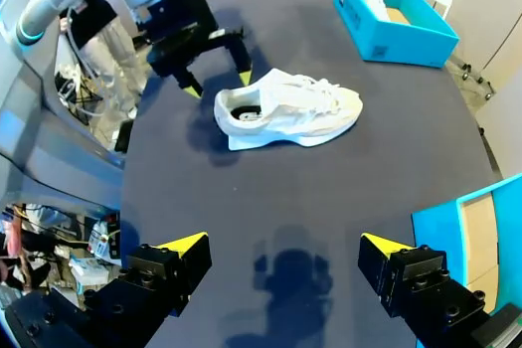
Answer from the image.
Q: I'd like to know the width of the whole shoe. In mm, please. Roughly is fine. Leave out the unit.
A: 128
Q: Find the distance between the whole shoe and the camera. In mm, please. Roughly is fine. Leave out the unit.
A: 327
